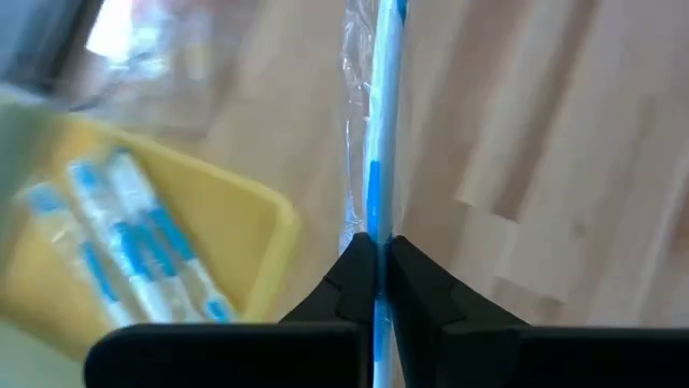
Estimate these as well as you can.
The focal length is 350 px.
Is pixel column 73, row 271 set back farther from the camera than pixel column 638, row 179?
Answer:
Yes
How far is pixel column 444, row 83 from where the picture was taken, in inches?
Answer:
10.2 inches
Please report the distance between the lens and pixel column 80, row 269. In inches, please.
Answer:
11.0 inches
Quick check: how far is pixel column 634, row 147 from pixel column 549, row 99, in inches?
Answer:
2.5 inches
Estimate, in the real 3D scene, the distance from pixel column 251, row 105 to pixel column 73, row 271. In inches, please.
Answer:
7.8 inches
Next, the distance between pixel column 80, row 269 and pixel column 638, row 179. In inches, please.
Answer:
16.6 inches
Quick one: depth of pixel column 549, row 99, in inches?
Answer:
9.7 inches
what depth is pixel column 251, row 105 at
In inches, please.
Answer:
11.1 inches
